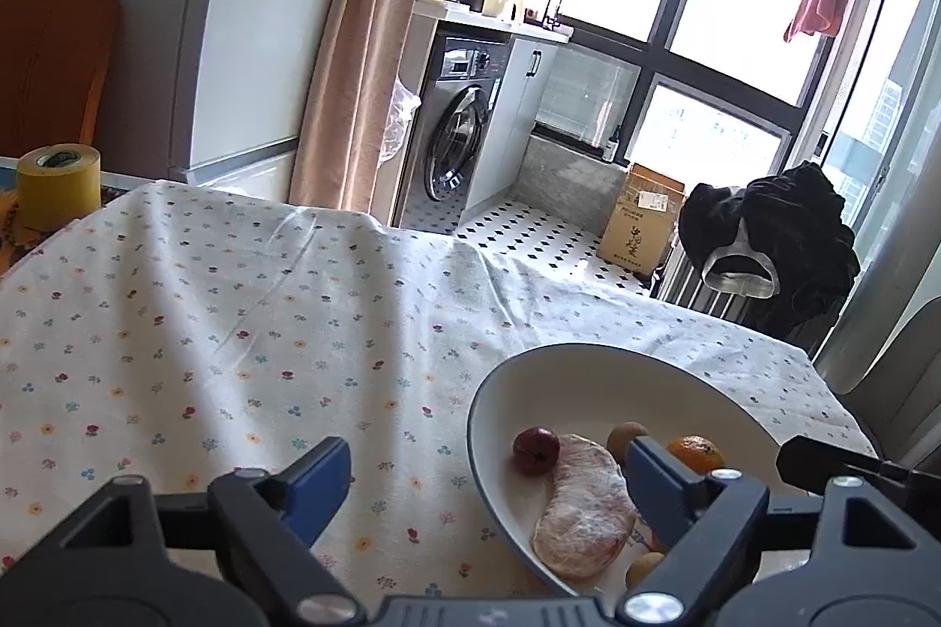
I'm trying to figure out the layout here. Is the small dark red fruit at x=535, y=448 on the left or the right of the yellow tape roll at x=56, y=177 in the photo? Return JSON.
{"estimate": "right"}

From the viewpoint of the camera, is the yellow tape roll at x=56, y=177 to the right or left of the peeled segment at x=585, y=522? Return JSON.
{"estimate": "left"}

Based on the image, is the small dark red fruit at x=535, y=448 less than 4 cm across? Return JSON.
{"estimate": true}

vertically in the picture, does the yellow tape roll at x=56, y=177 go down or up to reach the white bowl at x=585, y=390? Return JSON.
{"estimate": "down"}

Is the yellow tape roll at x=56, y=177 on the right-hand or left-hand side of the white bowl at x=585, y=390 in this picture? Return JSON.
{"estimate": "left"}

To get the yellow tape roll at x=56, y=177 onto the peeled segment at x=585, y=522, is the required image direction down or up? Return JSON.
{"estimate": "down"}

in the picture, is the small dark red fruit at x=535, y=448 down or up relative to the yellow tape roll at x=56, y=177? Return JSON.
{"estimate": "down"}

